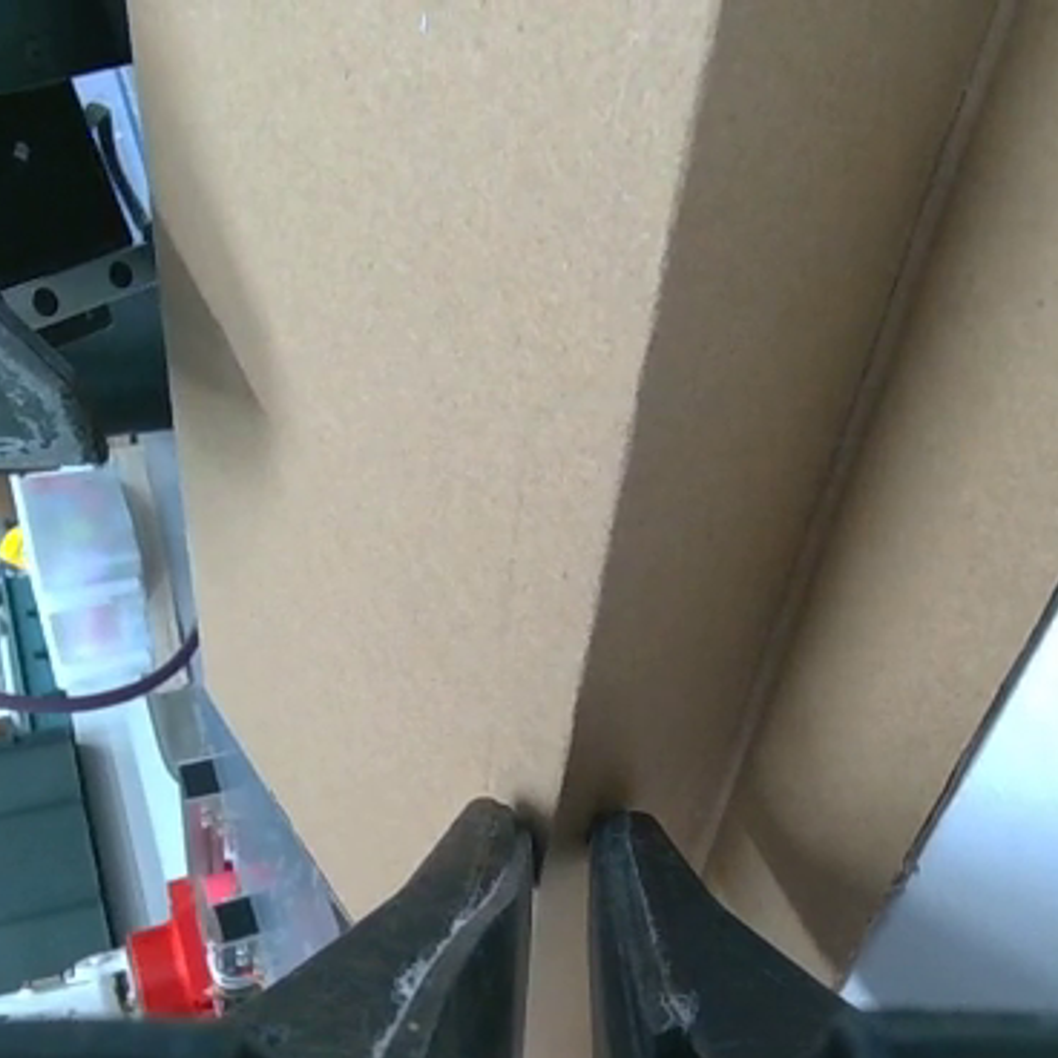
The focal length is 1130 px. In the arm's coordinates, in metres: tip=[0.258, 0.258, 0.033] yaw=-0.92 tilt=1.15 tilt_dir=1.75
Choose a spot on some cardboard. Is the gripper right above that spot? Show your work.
Cardboard: at (544, 314)
Where the gripper would land: (704, 785)
Offset right in the picture ≈ 0.011 m, after correcting for the viewing angle (in raw pixels, the point is left of the landing spot)
Offset up in the picture ≈ 0.066 m
Picture right, in the arm's axes = (cos(yaw), sin(yaw)) = (cos(-0.92), sin(-0.92)) = (0.606, -0.796)
Picture up, in the arm's axes = (-sin(yaw), cos(yaw)) = (0.796, 0.606)
Move = offset right · picture right + offset up · picture up = 0.011 · (0.606, -0.796) + 0.066 · (0.796, 0.606) = (0.059, 0.031) m
New position = tip + move = (0.258, 0.258) + (0.059, 0.031) = (0.317, 0.289) m
Length of the move = √(0.059² + 0.031²) = 0.067 m
Lined up (within 0.02 m)? 0.067 ≥ 0.02, so no
